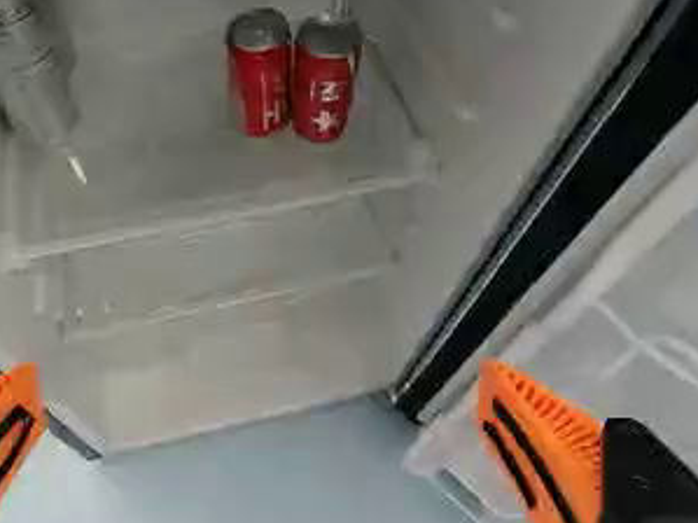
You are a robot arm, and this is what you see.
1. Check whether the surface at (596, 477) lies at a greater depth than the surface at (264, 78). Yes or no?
No
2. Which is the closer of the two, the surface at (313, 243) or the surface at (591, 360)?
The surface at (591, 360)
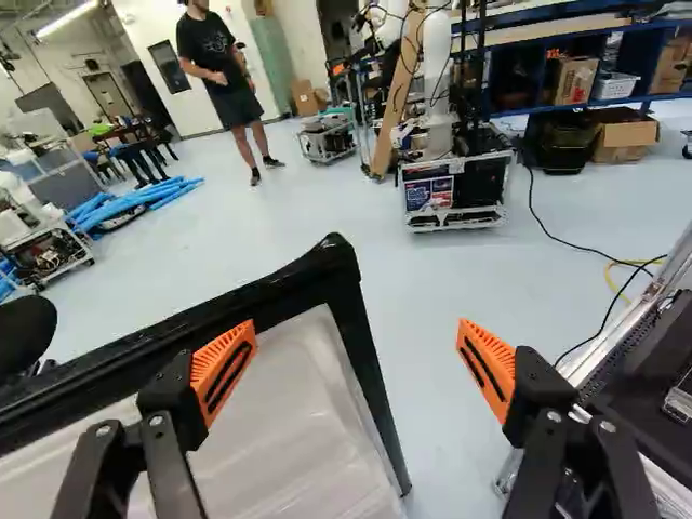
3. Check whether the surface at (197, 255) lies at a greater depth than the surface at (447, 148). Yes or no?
Yes
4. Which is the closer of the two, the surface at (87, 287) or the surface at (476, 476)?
The surface at (476, 476)
